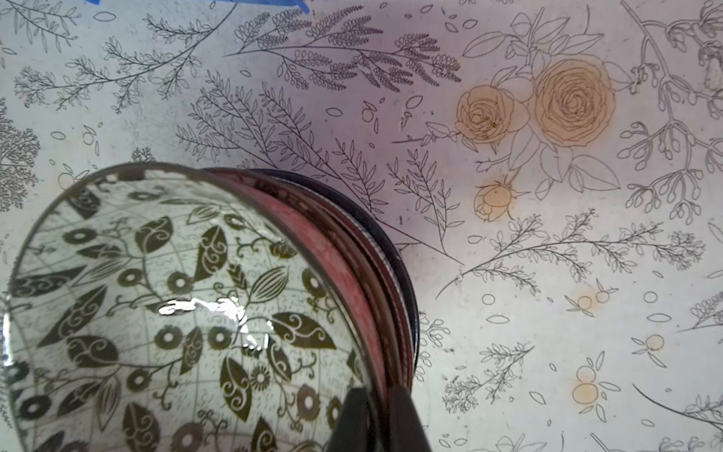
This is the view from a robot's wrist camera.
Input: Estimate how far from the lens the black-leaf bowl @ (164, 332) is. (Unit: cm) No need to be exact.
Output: approx. 16 centimetres
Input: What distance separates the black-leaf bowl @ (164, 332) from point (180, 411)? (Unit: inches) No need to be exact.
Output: approx. 1 inch
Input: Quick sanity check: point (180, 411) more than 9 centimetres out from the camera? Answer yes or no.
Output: yes
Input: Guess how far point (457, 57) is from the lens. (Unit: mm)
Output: approx. 179 millimetres
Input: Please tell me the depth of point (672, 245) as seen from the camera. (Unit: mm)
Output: approx. 186 millimetres
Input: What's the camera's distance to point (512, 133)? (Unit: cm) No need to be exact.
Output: approx. 18 centimetres
